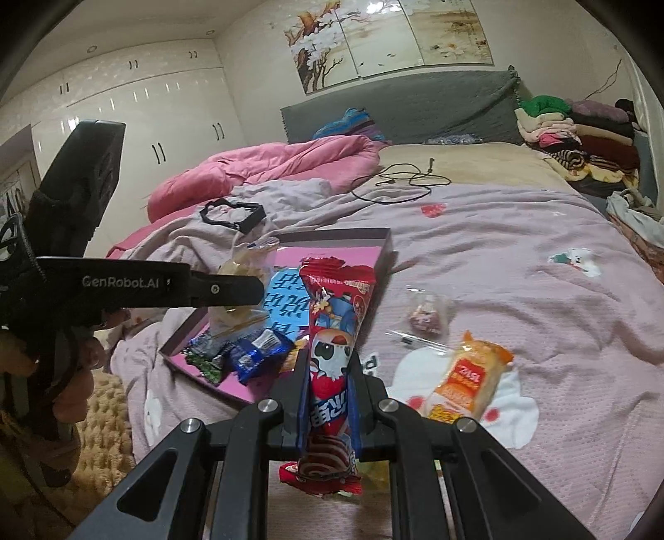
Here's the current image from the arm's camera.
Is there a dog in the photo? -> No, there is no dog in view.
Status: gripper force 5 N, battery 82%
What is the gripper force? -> 5 N
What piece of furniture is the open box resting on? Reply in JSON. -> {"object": "open box", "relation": "on", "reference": "bed"}
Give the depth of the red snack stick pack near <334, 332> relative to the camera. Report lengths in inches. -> 4.2
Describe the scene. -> A black gripper holds a red snack packet above a bed with a pale printed sheet. An open box with a pink inside and several colorful packets lies on the bed, with a pink blanket and a pile of folded clothes farther back. White cupboards stand on the left, and a three-panel picture hangs on the wall.
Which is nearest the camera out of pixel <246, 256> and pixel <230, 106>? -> pixel <246, 256>
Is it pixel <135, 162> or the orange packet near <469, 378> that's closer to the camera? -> orange packet near <469, 378>
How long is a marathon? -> A marathon is about 42.2 kilometers long.
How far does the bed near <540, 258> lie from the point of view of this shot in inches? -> 10.1
